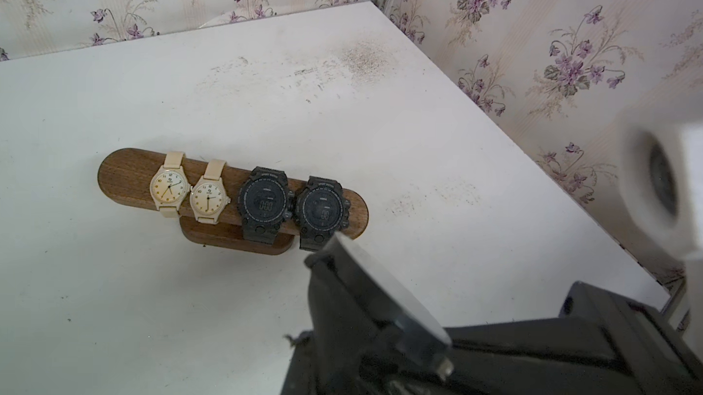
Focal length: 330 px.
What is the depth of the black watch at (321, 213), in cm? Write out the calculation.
Real size ≈ 5.0 cm
Edges: (295, 212), (348, 216)
Apparent size = sqrt((348 - 295)^2 + (216 - 212)^2) = 53 px
Depth = focal length * real size / apparent size = 330 * 5.0 / 53 = 31.1 cm
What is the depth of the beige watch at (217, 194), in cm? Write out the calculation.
Real size ≈ 3.3 cm
Edges: (196, 182), (229, 201)
Apparent size = sqrt((229 - 196)^2 + (201 - 182)^2) = 38 px
Depth = focal length * real size / apparent size = 330 * 3.3 / 38 = 28.7 cm
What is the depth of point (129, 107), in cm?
44.6
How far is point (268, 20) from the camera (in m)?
0.628
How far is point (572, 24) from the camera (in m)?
0.517
